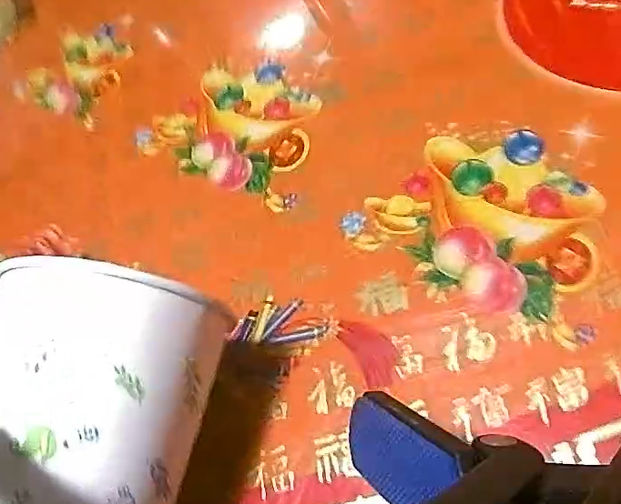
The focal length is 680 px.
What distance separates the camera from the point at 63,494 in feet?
0.47

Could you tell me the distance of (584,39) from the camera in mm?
208

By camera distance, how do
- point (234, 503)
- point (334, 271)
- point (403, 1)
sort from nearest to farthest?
point (234, 503)
point (334, 271)
point (403, 1)

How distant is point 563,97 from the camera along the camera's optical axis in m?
0.20

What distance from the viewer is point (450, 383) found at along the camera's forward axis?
0.18 metres

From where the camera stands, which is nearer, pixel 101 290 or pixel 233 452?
pixel 101 290

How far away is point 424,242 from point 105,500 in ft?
0.38

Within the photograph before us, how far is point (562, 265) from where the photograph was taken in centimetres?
18.1

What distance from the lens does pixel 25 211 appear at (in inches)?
11.18

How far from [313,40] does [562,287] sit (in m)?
0.14

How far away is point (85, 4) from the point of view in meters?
0.35

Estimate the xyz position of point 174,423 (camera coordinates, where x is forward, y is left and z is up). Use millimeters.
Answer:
(157, 32, -41)

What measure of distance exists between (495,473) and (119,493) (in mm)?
94

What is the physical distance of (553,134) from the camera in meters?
0.20

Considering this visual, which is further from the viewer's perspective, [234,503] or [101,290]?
[234,503]

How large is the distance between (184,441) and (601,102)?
15.7 centimetres

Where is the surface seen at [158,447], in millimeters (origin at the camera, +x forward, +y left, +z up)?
(154, 35, -47)

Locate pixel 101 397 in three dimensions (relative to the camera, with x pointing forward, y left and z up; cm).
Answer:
(14.5, 4.6, -3.3)

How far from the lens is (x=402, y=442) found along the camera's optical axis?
114 mm

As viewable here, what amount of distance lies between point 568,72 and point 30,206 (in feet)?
0.75

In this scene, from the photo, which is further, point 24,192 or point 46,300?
point 24,192

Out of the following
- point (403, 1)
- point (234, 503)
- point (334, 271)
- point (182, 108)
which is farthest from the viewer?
point (182, 108)

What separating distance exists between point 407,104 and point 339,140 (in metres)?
0.03
